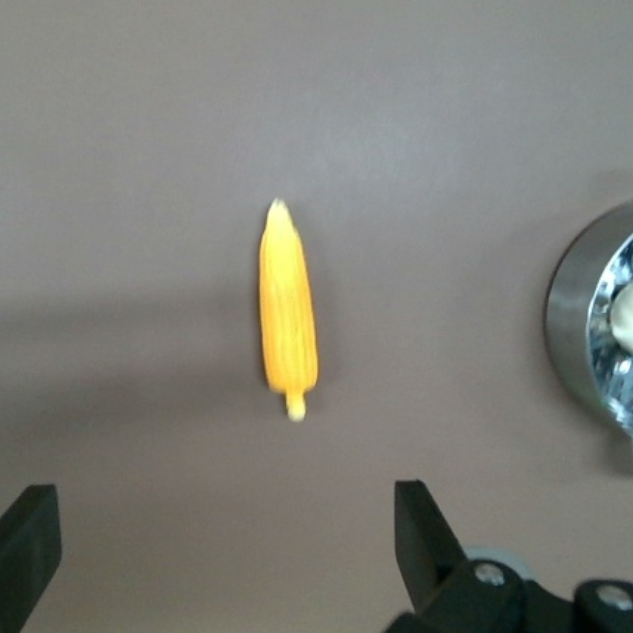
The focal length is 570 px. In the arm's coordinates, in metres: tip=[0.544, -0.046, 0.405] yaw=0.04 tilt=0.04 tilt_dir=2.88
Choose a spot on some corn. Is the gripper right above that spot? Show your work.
Corn: pixel (289, 356)
Spot straight below the gripper: (267, 304)
Gap right in the image: about 0.020 m
Gap up in the image: about -0.048 m
Image right, in the arm's axes = (cos(yaw), sin(yaw)) = (cos(0.04), sin(0.04)) = (0.999, 0.040)
Image up, in the arm's axes = (-sin(yaw), cos(yaw)) = (-0.040, 0.999)
Move = gap right * image right + gap up * image up = 0.020 * (0.999, 0.040) + (-0.048) * (-0.040, 0.999) = (0.022, -0.047) m
New position = tip + move = (0.544, -0.046) + (0.022, -0.047) = (0.566, -0.093) m
Length of the move = sqrt(0.022^2 + (-0.047)^2) = 0.052 m
Lined up (within 0.02 m)? 0.052 >= 0.02, so no
